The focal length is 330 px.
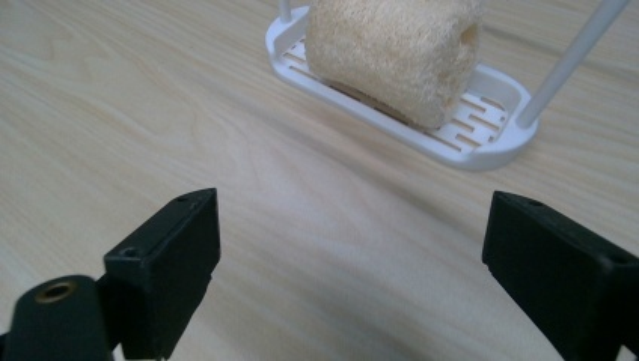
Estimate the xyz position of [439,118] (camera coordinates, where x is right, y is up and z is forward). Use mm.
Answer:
(60, 31, 163)

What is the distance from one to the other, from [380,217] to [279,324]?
0.216 feet

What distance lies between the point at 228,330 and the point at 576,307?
0.117 metres

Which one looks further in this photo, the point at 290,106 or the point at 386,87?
the point at 290,106

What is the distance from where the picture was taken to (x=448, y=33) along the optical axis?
13.8 cm

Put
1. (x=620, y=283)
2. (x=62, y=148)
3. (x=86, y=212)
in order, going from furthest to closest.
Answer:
(x=62, y=148), (x=86, y=212), (x=620, y=283)

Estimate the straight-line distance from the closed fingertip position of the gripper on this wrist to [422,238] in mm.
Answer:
59

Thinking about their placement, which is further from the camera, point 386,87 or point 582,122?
point 582,122

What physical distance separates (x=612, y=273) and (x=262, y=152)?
0.490ft

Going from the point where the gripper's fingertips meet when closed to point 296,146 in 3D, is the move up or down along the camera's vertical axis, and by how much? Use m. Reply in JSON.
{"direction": "up", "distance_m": 0.025}

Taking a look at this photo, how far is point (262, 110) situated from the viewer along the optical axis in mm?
194

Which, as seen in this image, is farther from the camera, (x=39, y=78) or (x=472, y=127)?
(x=39, y=78)

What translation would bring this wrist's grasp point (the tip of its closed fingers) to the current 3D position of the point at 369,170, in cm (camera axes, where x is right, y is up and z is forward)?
(1.8, 1.2, 5.9)

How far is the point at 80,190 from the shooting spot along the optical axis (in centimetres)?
16.8

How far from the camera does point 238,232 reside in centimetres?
15.5

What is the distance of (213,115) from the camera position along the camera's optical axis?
0.635 feet

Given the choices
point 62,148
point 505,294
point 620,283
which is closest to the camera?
point 620,283

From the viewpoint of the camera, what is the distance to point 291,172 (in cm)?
17.1

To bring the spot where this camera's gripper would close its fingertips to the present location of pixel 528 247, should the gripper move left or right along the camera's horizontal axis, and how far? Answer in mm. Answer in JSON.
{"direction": "right", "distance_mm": 41}

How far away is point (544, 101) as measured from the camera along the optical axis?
149 millimetres

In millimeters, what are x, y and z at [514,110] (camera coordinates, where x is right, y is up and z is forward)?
(108, 39, 180)

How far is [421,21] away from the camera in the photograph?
0.455 ft

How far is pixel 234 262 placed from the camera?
14.7 centimetres

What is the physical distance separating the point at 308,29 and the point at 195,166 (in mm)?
93

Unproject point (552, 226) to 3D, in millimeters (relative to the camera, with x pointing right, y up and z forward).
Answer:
(51, -10, 72)

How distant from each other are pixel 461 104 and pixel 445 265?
9.9 centimetres

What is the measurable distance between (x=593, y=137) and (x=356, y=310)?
163 mm
